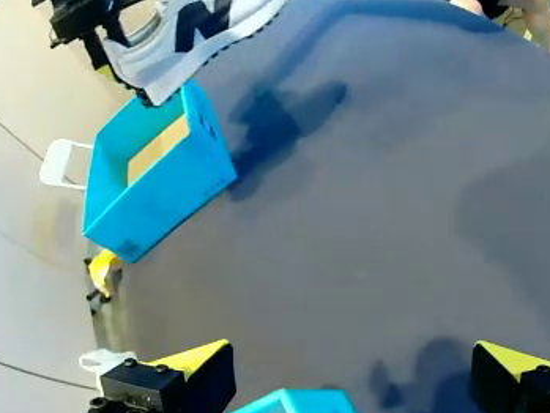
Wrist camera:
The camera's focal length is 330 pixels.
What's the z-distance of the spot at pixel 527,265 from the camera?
30.7 centimetres.
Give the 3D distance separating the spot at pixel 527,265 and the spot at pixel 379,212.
21.5 centimetres.
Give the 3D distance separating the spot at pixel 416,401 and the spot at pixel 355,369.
8.4 centimetres.
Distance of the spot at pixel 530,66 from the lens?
43.6 centimetres.
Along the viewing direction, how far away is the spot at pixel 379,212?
44.7 centimetres.
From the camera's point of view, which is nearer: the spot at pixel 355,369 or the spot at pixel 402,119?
The spot at pixel 355,369.
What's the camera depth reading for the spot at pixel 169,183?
57.3 centimetres.
